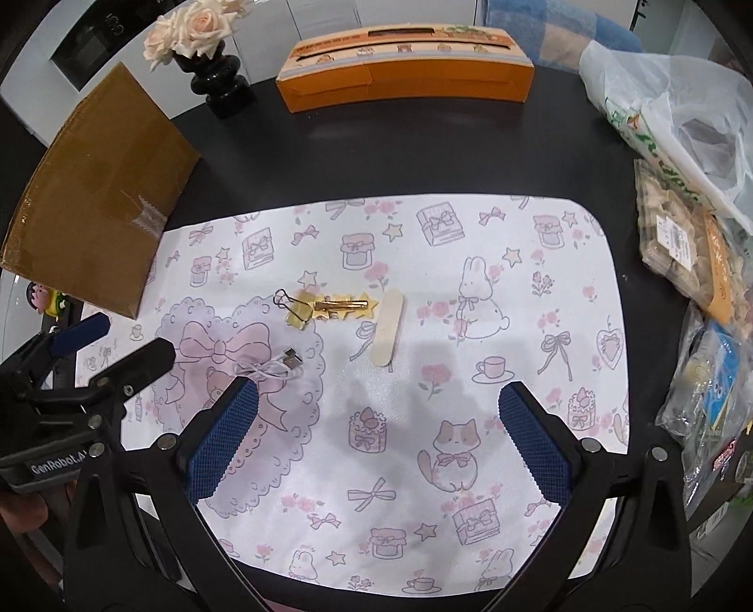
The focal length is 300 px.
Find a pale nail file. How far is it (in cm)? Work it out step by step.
Pixel: (390, 309)
Endpoints: (378, 366), (395, 289)
Size in the image = √((395 - 378)² + (366 - 289)²) = 79 px
True size ≈ 6.9 cm
Distance from the camera = focal length × true size / size in the image = 300 × 6.9 / 79 = 26.2 cm
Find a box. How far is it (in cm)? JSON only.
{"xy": [412, 60], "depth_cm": 27.0}
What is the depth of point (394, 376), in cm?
24.5
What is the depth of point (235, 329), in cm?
27.7
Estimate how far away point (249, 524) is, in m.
0.224
